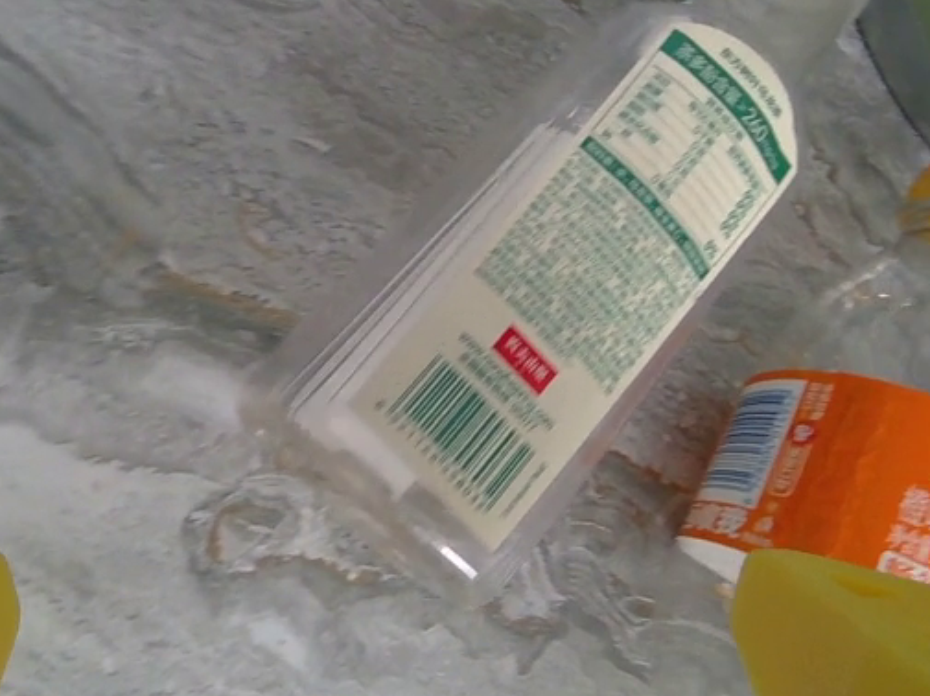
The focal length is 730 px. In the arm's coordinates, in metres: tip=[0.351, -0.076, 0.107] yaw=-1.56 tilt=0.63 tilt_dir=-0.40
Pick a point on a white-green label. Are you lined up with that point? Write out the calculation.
White-green label: at (520, 350)
Going straight down, the gripper lands at: (270, 503)
Gap right in the picture: about 0.034 m
Gap up in the picture: about 0.034 m
Picture right, in the arm's axes = (cos(yaw), sin(yaw)) = (cos(-1.56), sin(-1.56)) = (0.011, -1.000)
Picture up, in the arm's axes = (-sin(yaw), cos(yaw)) = (1.000, 0.011)
Move = gap right * picture right + gap up * picture up = 0.034 * (0.011, -1.000) + 0.034 * (1.000, 0.011) = (0.034, -0.034) m
Target = tip + move = (0.351, -0.076) + (0.034, -0.034) = (0.385, -0.110) m
Distance to move = sqrt(0.034^2 + (-0.034)^2) = 0.048 m
Lined up (within 0.02 m)? 0.048 >= 0.02, so no
